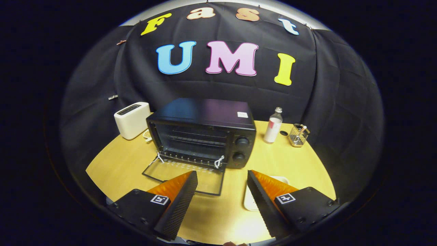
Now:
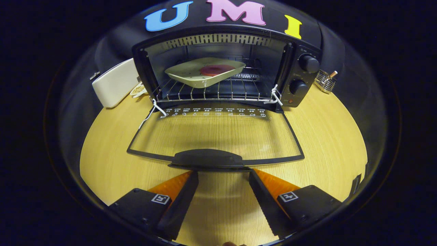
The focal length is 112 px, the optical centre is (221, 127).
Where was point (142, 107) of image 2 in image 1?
[150, 149]
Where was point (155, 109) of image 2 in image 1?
[158, 157]
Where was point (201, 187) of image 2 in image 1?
hidden
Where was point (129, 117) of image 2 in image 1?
[142, 153]
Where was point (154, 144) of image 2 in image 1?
[155, 174]
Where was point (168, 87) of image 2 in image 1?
[168, 144]
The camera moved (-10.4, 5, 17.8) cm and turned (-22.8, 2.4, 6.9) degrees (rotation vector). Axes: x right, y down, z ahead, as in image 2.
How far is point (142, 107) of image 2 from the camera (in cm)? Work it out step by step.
In image 1: (150, 149)
Lens distortion: too large to triangulate
Estimated depth ≈ 26.2 cm
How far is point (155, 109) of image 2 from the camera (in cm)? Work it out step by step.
In image 1: (158, 157)
Lens distortion: too large to triangulate
Estimated depth ≈ 22.9 cm
